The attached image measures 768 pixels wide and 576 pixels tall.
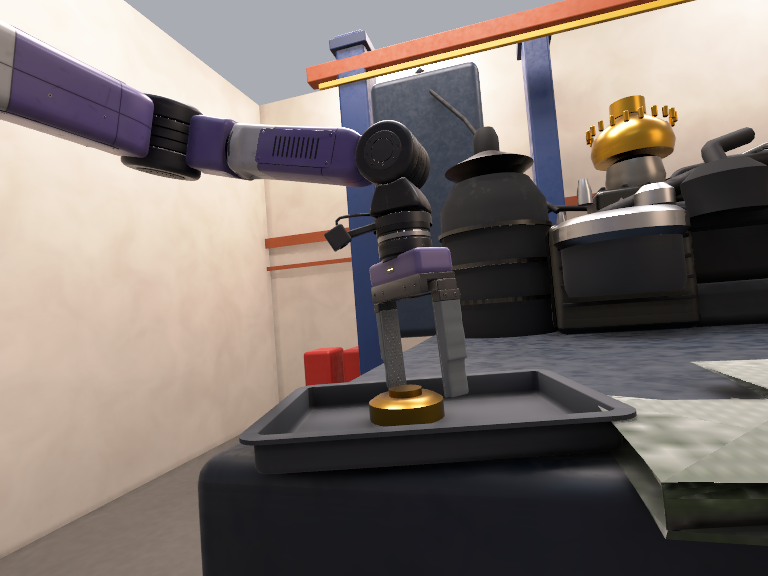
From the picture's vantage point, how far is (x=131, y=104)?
49.3cm

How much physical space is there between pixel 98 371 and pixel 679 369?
2767mm

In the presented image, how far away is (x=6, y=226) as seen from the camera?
2.018 m

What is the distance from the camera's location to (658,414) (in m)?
0.347

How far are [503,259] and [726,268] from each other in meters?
0.686

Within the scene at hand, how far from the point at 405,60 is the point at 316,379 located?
2384 millimetres

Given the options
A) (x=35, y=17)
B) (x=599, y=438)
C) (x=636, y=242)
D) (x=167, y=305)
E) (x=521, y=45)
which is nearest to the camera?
(x=599, y=438)

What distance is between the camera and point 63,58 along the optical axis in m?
0.417

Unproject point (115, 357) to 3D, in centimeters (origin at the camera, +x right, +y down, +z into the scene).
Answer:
(-162.6, 42.1, 251.3)

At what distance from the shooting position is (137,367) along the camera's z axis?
2654mm

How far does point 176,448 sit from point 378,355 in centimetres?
155.4

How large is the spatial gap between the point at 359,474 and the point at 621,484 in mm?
208

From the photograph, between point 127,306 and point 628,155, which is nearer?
point 628,155

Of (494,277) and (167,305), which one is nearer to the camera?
(494,277)

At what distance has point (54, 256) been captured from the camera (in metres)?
2.222

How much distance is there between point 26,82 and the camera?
0.390 metres

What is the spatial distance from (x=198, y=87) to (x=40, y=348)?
2.401m

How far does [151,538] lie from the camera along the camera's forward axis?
194.9cm

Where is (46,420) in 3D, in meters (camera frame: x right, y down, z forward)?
(-1.718, 0.674, 2.112)

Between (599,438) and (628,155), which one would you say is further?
(628,155)

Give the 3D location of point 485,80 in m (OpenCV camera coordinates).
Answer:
(0.906, -1.853, 3.705)

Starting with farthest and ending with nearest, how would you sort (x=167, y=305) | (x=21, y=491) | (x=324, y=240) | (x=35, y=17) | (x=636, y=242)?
(x=324, y=240) > (x=167, y=305) > (x=35, y=17) > (x=21, y=491) > (x=636, y=242)

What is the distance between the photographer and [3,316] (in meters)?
1.972
